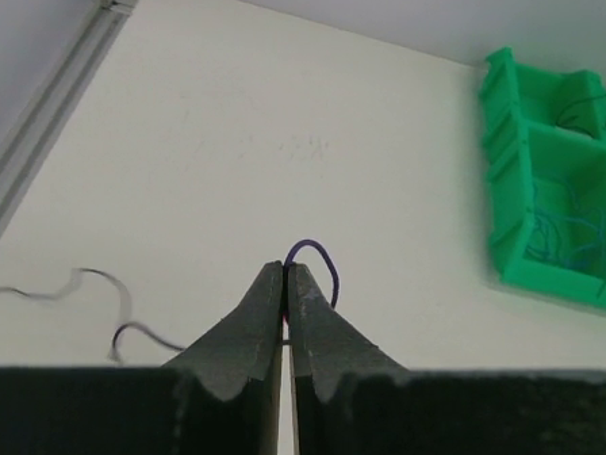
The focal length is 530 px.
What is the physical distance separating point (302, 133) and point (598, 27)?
41.9cm

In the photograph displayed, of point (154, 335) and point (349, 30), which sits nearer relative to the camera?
point (154, 335)

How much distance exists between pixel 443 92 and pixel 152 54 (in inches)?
15.09

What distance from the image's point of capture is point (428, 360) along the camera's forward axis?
50.4 cm

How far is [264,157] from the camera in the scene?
0.591 meters

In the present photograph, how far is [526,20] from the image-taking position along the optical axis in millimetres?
695

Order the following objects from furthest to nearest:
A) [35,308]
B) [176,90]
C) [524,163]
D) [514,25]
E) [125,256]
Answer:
[514,25] → [176,90] → [524,163] → [125,256] → [35,308]

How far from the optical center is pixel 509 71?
651 mm

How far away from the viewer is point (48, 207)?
502 millimetres

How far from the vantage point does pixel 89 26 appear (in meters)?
0.686

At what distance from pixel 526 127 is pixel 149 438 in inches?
24.54

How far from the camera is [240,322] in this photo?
0.099 meters

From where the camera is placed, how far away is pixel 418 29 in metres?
0.730

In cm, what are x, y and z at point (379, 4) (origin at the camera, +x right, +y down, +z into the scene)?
(10.3, -30.0, 70.8)

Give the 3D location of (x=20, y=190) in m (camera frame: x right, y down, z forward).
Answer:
(-0.283, -0.037, 0.522)

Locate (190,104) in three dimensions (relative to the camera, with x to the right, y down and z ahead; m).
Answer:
(-0.131, -0.142, 0.609)

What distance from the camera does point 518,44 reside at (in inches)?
28.52

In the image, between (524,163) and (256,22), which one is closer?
(524,163)

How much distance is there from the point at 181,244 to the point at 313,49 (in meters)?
0.347

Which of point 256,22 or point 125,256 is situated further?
point 256,22

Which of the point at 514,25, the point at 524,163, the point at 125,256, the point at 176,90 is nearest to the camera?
the point at 125,256

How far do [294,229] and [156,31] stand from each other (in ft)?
1.078

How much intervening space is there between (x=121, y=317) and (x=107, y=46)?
0.379 metres
